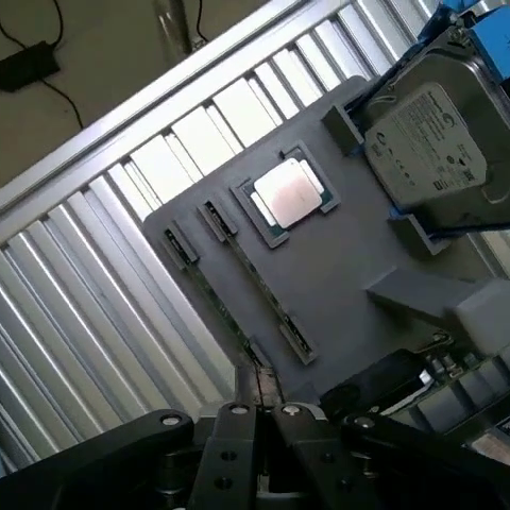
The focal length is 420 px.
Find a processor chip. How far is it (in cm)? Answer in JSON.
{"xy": [289, 191], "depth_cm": 31.0}
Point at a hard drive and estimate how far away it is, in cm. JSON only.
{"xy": [454, 133], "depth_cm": 21.2}
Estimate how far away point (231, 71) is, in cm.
32.9
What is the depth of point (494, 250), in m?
0.333
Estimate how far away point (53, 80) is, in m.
1.150
